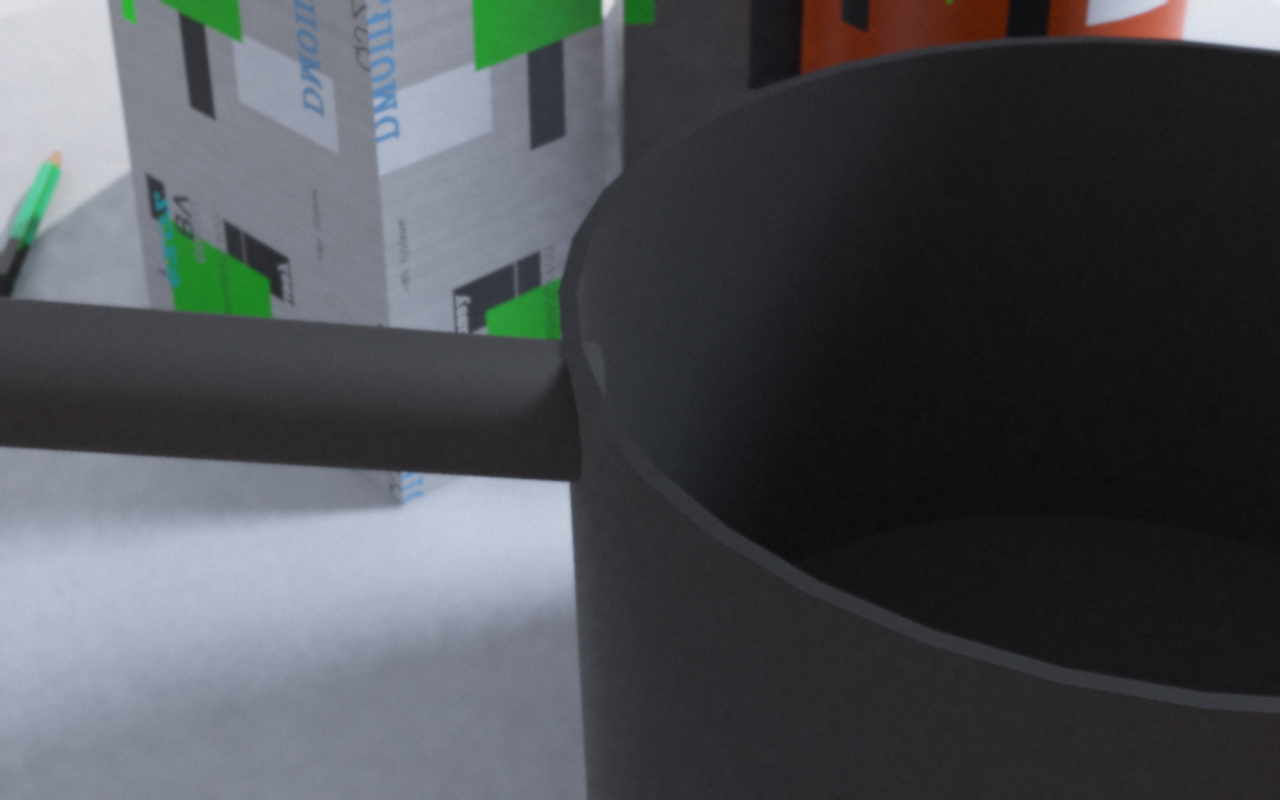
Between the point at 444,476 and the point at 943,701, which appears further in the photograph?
the point at 444,476

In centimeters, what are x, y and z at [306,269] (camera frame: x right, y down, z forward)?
(-7.3, -2.9, 49.0)

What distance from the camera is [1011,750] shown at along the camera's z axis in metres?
0.282

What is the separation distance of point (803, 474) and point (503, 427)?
14.4cm

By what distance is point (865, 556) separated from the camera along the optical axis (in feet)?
1.567

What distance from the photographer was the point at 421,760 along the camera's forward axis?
16.94 inches

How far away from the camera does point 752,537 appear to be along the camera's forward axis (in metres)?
0.463

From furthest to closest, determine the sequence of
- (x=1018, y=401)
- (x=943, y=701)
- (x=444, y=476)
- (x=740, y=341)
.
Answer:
(x=444, y=476)
(x=1018, y=401)
(x=740, y=341)
(x=943, y=701)

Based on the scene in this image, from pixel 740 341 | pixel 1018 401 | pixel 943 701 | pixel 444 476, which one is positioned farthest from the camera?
pixel 444 476

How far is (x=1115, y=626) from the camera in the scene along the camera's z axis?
45.7 centimetres

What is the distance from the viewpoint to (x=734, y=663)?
12.07 inches

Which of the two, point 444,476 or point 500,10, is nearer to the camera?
point 500,10

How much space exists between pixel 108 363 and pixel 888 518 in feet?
0.697

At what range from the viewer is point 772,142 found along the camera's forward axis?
0.418 metres

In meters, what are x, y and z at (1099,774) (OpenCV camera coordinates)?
(0.058, 0.047, 0.279)

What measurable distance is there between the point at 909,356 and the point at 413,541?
0.116 m

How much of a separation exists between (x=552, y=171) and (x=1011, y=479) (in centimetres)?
12.1

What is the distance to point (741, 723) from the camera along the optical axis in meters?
0.311

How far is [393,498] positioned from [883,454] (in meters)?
0.111

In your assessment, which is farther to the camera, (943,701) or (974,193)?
(974,193)

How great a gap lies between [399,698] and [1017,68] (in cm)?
17.4

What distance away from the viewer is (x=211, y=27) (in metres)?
0.480

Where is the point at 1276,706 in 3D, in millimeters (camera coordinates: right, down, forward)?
(77, 37, 269)
